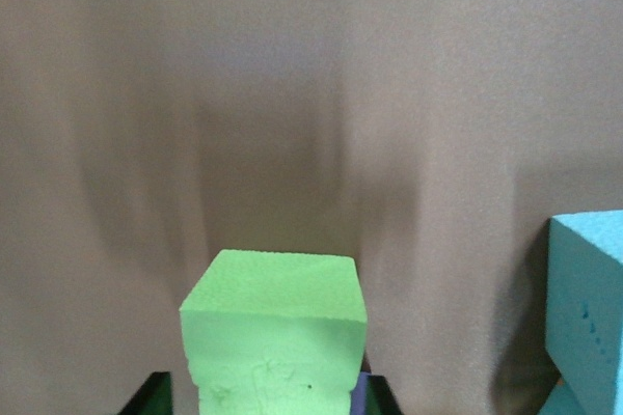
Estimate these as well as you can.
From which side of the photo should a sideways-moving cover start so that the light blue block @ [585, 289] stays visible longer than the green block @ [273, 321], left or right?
Left
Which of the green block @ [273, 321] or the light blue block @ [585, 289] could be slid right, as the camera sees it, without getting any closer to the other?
The light blue block
